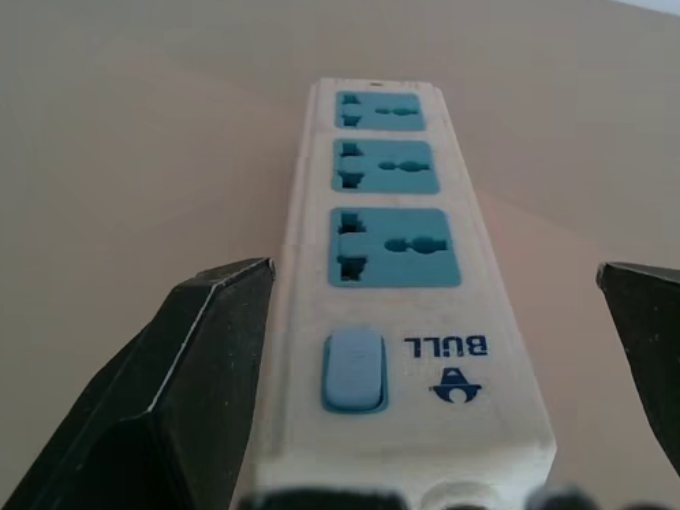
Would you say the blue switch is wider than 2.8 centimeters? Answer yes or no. no
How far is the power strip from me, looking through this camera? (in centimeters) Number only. 9.9
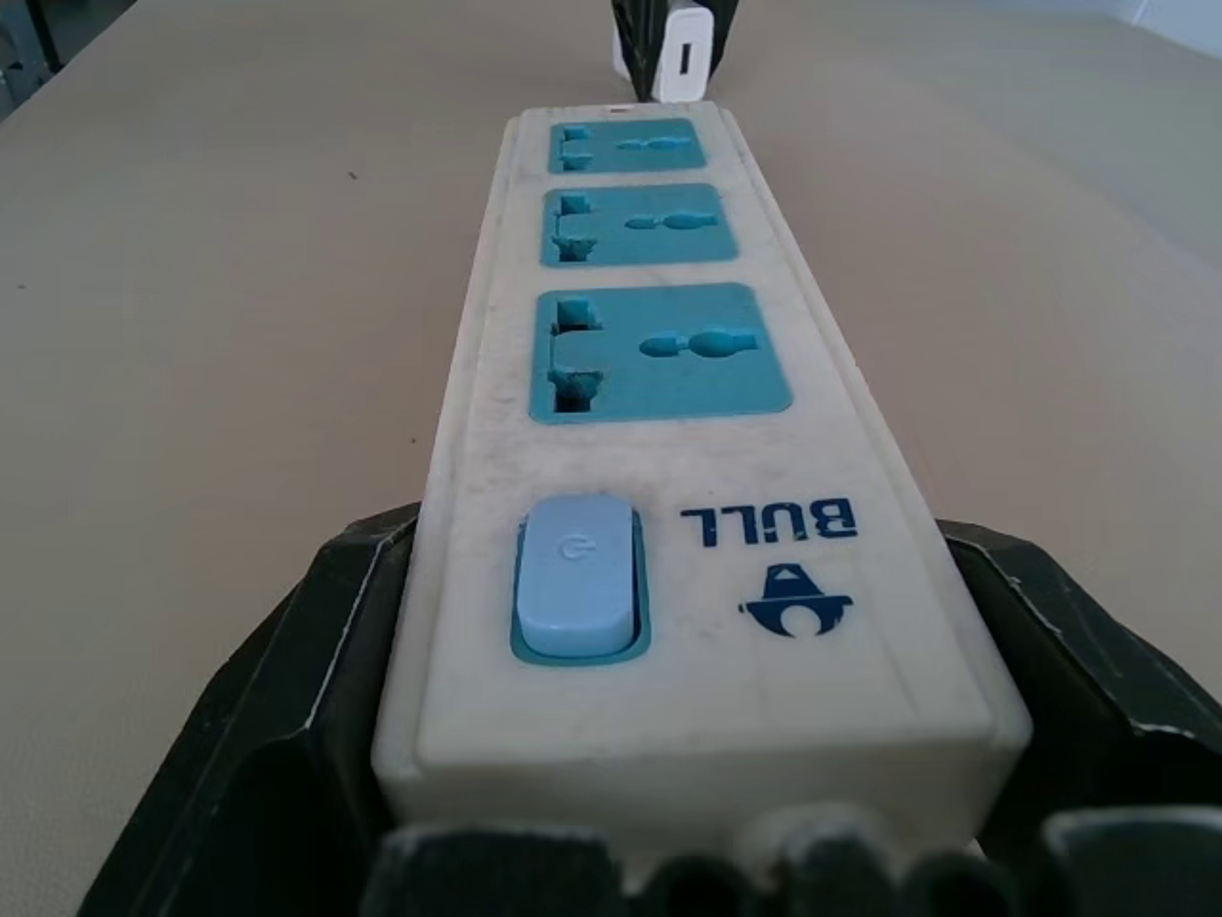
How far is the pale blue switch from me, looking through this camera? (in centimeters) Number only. 7.1
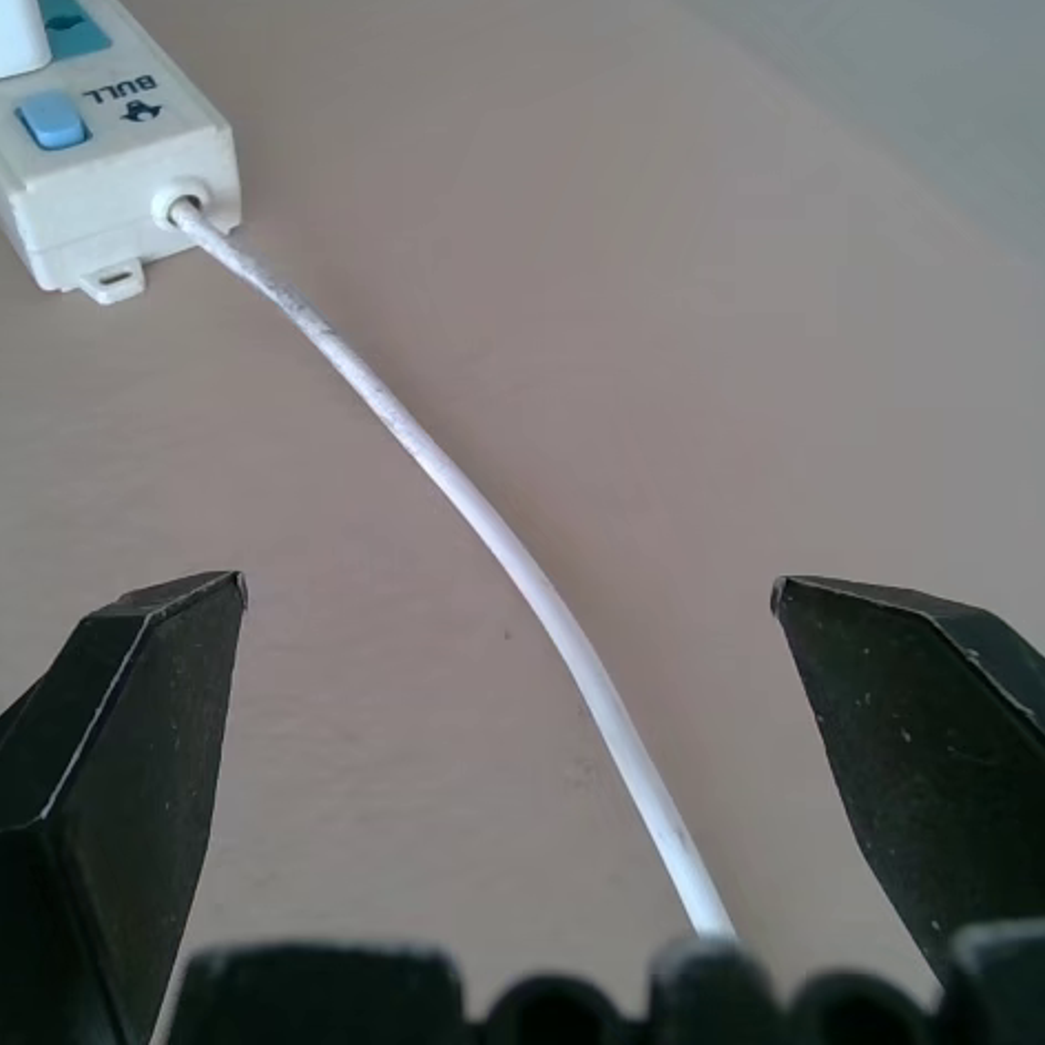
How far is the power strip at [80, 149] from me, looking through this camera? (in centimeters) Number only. 22.6
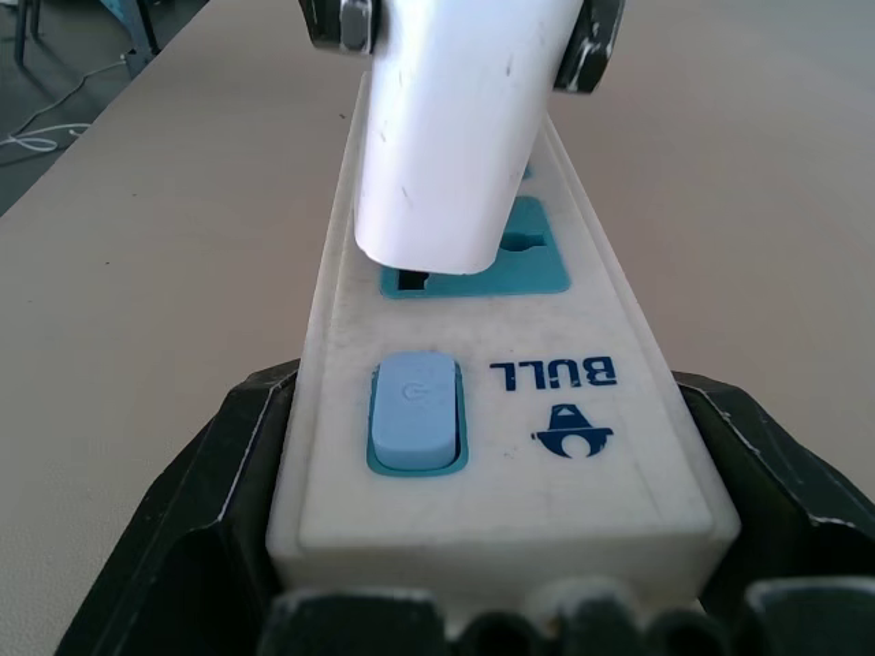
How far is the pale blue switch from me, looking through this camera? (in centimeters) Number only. 7.2
